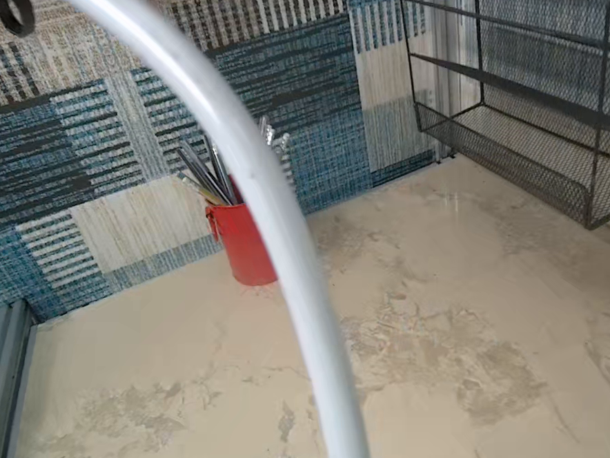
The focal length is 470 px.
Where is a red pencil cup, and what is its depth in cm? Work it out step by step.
Location: (234, 231)
Endpoints: (224, 206), (257, 285)
Apparent span = √((257 − 224)² + (285 − 206)²) = 86 px
Actual span ≈ 10.8 cm
Distance from the camera = focal length × actual span / apparent span = 470 × 10.8 / 86 = 59.0 cm
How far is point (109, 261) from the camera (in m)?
0.720
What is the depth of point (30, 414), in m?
0.508
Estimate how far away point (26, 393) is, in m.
0.538
